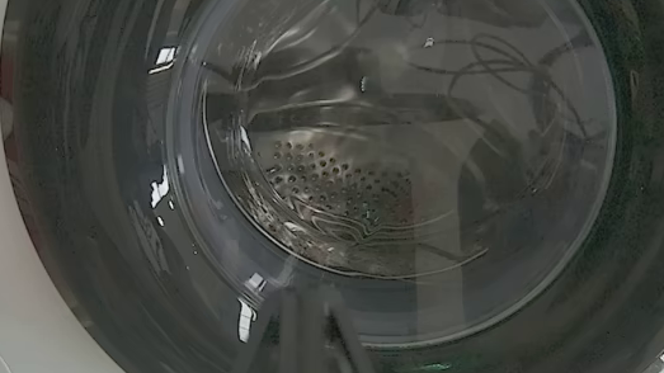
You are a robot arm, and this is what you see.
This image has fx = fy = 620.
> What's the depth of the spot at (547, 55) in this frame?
~14.7 inches
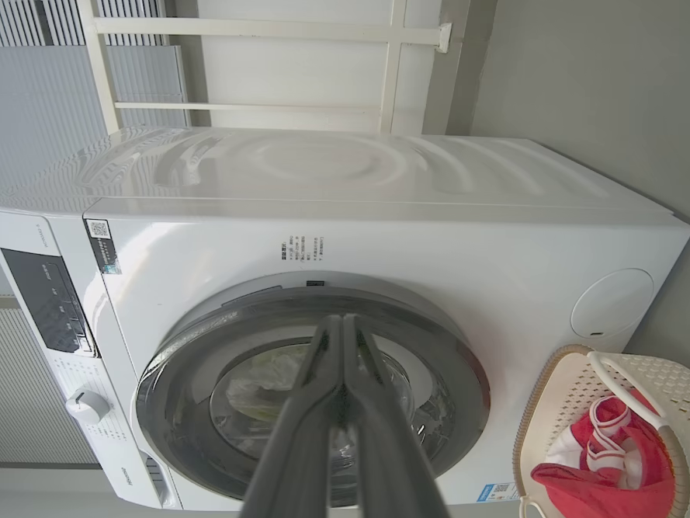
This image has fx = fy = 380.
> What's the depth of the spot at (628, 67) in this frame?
~20.2 inches
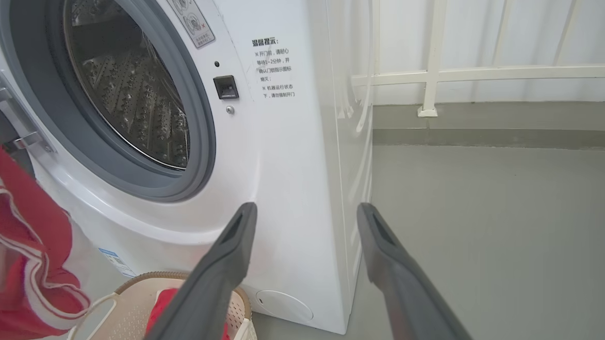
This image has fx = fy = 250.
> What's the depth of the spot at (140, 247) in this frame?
~18.3 inches
